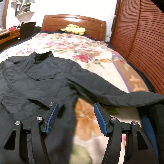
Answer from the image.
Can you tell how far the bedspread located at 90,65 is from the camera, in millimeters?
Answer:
466 mm.
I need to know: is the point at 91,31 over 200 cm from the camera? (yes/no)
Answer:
No.
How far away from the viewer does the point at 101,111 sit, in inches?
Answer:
3.6 in.
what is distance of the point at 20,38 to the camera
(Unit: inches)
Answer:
33.6 in.
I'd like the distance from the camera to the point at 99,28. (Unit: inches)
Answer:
54.9 in.
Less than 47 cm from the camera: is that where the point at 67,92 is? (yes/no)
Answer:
Yes.
